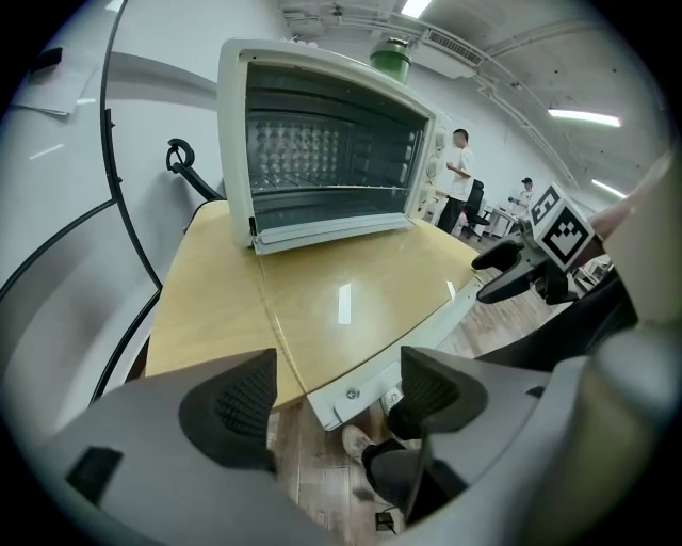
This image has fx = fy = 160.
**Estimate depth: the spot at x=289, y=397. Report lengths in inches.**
The spot at x=289, y=397 sits about 3.9 inches away.

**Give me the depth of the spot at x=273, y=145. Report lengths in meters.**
Close to 0.323 meters.

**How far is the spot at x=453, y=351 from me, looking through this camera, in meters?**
That's 0.884 meters.

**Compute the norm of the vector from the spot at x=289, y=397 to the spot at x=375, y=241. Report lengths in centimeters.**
Roughly 26.8 centimeters in a straight line.

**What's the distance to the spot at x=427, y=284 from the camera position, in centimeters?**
It's 21.5 centimeters away.

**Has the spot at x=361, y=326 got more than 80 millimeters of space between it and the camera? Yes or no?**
Yes.

